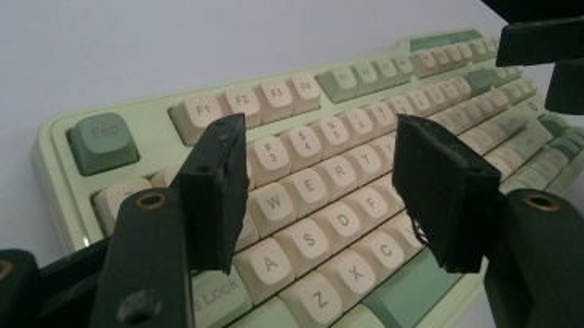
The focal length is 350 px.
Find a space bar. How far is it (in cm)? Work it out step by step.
Pixel: (400, 301)
Opposite edges: (396, 274), (430, 308)
Span in pixels = √((430 - 396)² + (308 - 274)²) = 48 px
Physical span ≈ 1.8 cm
Distance = focal length × physical span / span in pixels = 350 × 1.8 / 48 = 13.1 cm
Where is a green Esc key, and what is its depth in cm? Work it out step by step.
Pixel: (101, 140)
Opposite edges: (72, 152), (130, 133)
Span in pixels = √((130 - 72)² + (152 - 133)²) = 61 px
Physical span ≈ 2.0 cm
Distance = focal length × physical span / span in pixels = 350 × 2.0 / 61 = 11.5 cm
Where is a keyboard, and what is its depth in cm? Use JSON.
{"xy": [335, 268], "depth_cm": 12.8}
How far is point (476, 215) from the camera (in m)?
0.072
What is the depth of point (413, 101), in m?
0.207
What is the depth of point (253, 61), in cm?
23.4
